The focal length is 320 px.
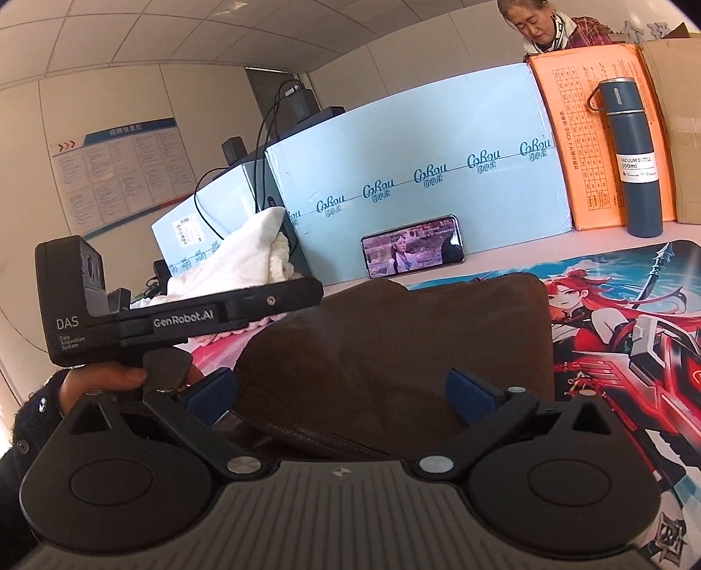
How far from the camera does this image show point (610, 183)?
1.160 feet

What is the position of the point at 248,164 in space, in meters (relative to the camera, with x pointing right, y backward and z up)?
(-0.179, -0.594, 0.251)

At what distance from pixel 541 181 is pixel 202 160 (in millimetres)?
2850

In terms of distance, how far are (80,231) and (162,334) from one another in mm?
2290

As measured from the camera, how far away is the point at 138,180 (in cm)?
206.4

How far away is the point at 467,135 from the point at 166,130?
2734mm

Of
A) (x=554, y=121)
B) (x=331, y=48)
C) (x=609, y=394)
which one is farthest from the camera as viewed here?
(x=331, y=48)

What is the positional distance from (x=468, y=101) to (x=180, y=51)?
3.03 m

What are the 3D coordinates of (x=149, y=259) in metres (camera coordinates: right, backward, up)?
(-1.409, -2.141, 0.240)

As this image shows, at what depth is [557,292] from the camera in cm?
29.2

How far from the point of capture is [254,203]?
611mm

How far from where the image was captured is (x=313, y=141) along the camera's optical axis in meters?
0.51

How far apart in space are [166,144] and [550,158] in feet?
9.14

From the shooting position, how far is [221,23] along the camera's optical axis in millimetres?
1974

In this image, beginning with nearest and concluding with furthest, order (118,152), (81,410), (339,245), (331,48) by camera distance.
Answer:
1. (81,410)
2. (339,245)
3. (118,152)
4. (331,48)

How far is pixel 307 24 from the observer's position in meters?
2.53

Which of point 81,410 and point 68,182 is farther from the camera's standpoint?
point 68,182

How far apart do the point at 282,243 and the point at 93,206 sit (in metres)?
2.07

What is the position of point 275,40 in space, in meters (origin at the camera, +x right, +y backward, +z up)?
(-0.673, -2.670, 2.660)

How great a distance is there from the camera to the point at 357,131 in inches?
18.88

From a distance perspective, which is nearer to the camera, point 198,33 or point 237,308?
point 237,308

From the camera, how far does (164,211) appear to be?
2271 millimetres

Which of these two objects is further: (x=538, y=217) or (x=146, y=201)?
(x=146, y=201)
